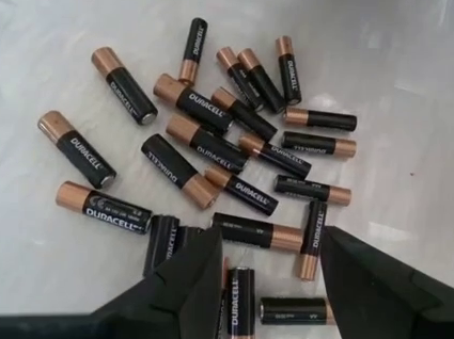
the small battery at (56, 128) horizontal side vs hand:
left
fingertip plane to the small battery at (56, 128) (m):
0.085
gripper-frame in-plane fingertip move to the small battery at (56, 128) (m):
0.106 to the left, 0.020 up
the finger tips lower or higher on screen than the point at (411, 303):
higher
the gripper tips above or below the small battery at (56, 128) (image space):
below
